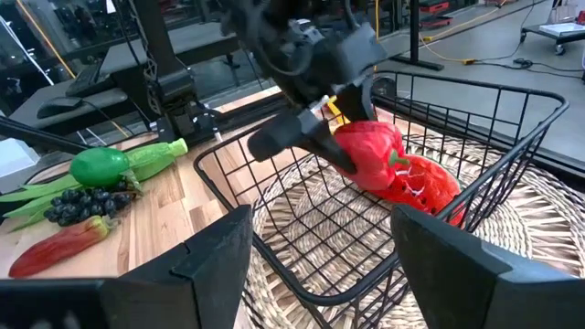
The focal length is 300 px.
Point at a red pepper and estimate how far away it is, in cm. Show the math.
Pixel: (78, 237)
Edges: (51, 235), (63, 258)
Apparent size = sqrt((63 - 51)^2 + (258 - 235)^2) = 26 px
True size ≈ 3.6 cm
Depth = focal length * true size / apparent size = 300 * 3.6 / 26 = 41.5 cm
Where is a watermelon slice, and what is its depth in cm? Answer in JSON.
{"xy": [425, 187], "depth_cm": 32.4}
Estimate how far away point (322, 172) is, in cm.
44.6
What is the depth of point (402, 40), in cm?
365.0
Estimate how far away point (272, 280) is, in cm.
31.1
